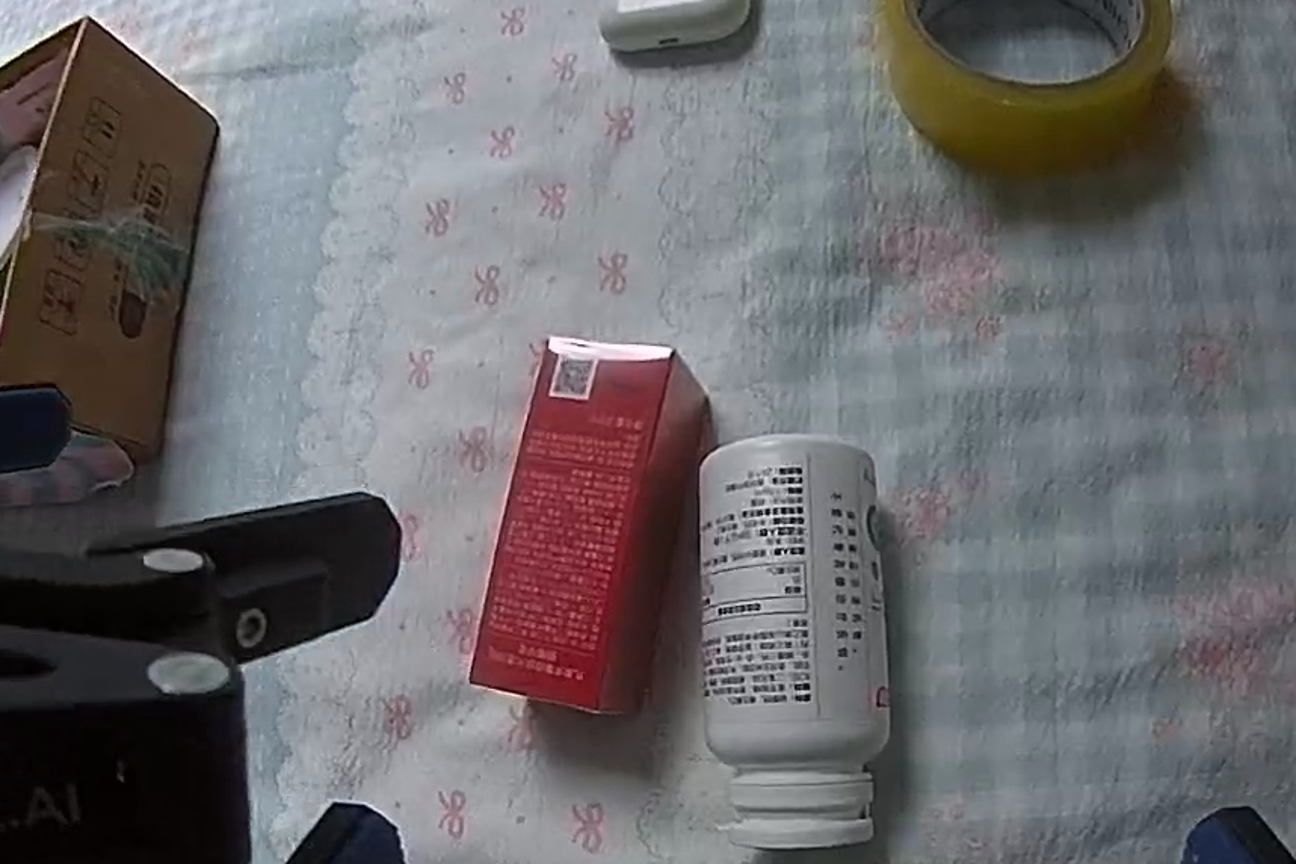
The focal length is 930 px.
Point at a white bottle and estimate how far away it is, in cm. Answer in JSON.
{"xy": [796, 695], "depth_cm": 22.2}
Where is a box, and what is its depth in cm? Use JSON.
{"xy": [620, 416], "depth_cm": 25.1}
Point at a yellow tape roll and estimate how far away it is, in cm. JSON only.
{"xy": [990, 123], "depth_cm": 25.2}
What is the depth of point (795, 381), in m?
0.281
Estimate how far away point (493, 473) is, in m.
0.293
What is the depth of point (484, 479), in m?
0.293
